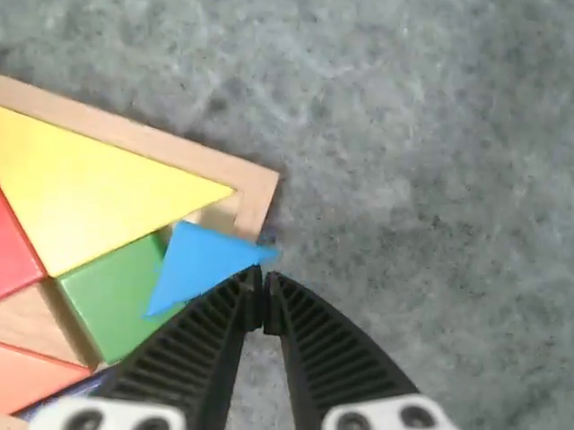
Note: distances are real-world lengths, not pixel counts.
How far is the spot at pixel [276, 368] to the spot at pixel [421, 23]? Reply in plain English.
Between the spot at pixel [276, 368] and the spot at pixel [421, 23], the distance is 14.0 cm.
What's the range from the camera to the spot at pixel [421, 23]? Reply in plain English.
The z-distance from the camera to the spot at pixel [421, 23] is 14.9 cm.
How much is the distance from the spot at pixel [28, 208] to the spot at pixel [413, 185]? Reply in plain English.
The segment joining the spot at pixel [28, 208] and the spot at pixel [413, 185] has a length of 13.6 cm.
Distance, the spot at pixel [138, 43] to the spot at pixel [329, 274]? Reply in plain English.
Taking depth into account, the spot at pixel [138, 43] and the spot at pixel [329, 274] are 11.0 cm apart.
How far off is the spot at pixel [413, 185] from whoever took this picture? Reply in plain English.
The camera sees the spot at pixel [413, 185] at a depth of 15.4 cm.
Of the spot at pixel [276, 368] and the spot at pixel [48, 180], which lies nearer to the camera? Reply in plain English.
Looking at the spot at pixel [276, 368] and the spot at pixel [48, 180], what sits nearer the lens is the spot at pixel [48, 180].
